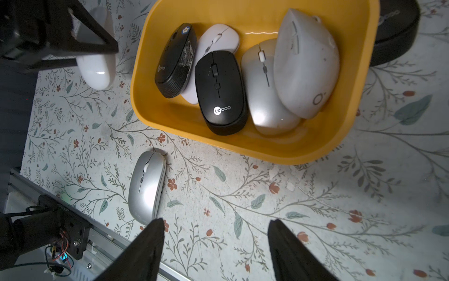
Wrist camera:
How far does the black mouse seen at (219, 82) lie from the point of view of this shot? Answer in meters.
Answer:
Approx. 0.190 meters
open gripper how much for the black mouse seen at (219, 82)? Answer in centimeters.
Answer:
Approx. 5.8 centimeters
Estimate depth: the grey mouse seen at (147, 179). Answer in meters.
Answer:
Approx. 0.248 meters
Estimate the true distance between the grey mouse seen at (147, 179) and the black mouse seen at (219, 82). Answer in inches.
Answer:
Approx. 7.0 inches
